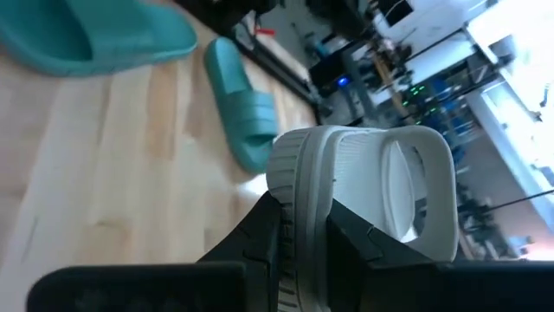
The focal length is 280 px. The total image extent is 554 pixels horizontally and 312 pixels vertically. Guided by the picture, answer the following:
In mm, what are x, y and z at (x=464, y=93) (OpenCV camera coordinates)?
(2936, -953, 4365)

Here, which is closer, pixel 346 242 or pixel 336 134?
pixel 346 242

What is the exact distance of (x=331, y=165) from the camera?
9.5 centimetres

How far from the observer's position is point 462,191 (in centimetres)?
312.6

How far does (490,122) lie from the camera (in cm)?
431.5

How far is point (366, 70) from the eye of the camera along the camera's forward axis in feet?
13.106

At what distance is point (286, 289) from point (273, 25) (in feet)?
12.700

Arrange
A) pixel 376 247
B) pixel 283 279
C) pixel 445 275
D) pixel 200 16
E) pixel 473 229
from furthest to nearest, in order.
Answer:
pixel 473 229, pixel 200 16, pixel 283 279, pixel 376 247, pixel 445 275

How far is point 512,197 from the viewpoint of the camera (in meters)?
4.167

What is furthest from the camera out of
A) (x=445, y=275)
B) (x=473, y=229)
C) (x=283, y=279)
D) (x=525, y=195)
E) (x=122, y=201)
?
(x=525, y=195)

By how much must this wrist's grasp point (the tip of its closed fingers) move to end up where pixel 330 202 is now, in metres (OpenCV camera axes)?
(0.007, -0.003, -0.019)

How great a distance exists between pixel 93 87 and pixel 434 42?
500.5 cm

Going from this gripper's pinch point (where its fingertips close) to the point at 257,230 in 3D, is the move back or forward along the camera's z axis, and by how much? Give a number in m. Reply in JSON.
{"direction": "back", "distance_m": 0.038}

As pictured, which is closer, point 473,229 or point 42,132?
point 42,132

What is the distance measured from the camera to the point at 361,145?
15.6cm

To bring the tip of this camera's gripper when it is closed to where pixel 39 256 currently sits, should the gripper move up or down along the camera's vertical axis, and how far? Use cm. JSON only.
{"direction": "down", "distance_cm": 6.0}

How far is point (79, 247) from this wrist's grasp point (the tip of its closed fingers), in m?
0.229

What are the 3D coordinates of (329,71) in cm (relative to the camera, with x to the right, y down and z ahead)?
(72.1, -112.7, 384.3)

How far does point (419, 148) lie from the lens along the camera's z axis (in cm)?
16.9

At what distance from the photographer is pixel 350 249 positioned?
0.069 m

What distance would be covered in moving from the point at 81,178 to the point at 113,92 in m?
0.118

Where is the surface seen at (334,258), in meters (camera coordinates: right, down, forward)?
(0.016, 0.029, 0.079)

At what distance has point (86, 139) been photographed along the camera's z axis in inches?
11.14

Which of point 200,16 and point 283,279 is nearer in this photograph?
point 283,279

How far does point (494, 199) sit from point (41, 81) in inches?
213.64

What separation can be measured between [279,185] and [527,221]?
211.12 inches

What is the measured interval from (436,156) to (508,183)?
5.318 meters
